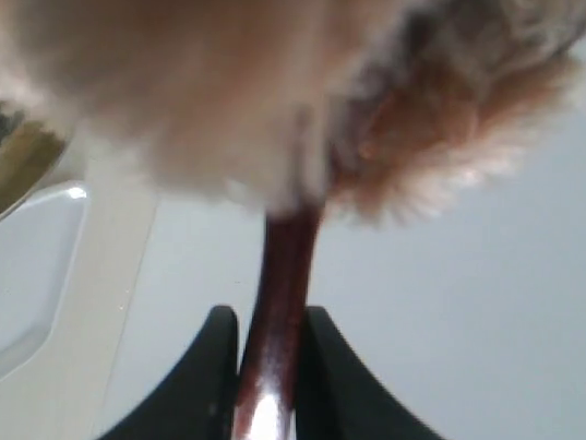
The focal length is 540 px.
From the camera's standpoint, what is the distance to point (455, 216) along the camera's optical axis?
1.554 ft

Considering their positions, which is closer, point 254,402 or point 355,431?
point 355,431

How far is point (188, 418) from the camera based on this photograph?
0.07 m

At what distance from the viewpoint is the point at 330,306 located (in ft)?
1.83

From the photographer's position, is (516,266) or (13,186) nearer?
(13,186)

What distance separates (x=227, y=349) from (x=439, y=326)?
1.474 feet

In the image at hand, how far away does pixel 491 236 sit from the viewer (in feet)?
1.53

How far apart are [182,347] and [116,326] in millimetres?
92

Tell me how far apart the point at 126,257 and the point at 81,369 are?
16.2cm

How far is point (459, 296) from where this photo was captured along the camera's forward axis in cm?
49.5

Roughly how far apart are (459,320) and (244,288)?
22.8 cm

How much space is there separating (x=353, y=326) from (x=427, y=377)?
8.3 cm

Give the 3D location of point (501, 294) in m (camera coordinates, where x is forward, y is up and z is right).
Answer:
(0.477, -0.064, 0.179)

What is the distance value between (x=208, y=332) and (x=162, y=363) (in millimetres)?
641

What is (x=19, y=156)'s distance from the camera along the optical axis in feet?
0.93

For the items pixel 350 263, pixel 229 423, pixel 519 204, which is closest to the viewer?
pixel 229 423

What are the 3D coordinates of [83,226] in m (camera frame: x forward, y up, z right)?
(0.471, -0.006, -0.186)

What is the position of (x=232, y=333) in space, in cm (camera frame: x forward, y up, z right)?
(10.1, -2.1, -1.1)

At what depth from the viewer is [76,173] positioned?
0.43 m

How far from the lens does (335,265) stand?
540mm

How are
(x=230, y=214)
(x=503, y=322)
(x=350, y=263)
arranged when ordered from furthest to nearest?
(x=230, y=214), (x=350, y=263), (x=503, y=322)

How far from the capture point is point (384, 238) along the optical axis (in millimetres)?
509

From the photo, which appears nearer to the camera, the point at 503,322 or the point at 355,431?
the point at 355,431
